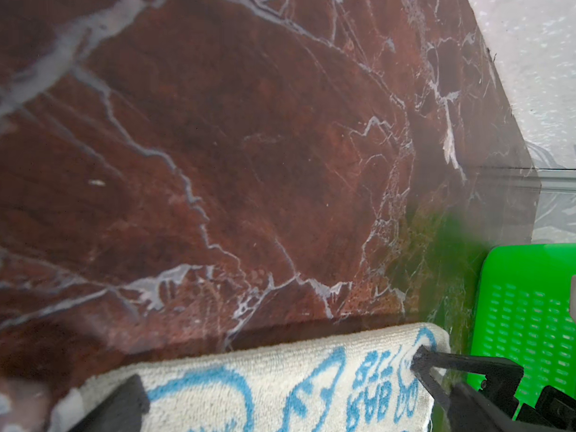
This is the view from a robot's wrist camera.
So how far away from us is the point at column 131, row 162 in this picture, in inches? Roughly 3.6 inches.
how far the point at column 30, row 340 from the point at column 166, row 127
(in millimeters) The distance is about 63 millimeters.
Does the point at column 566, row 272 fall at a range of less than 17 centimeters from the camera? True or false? false
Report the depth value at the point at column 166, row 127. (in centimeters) It's about 9.7 centimeters away.
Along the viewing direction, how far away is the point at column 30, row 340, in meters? It's about 0.080 meters away.
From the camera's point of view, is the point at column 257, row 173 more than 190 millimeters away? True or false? false
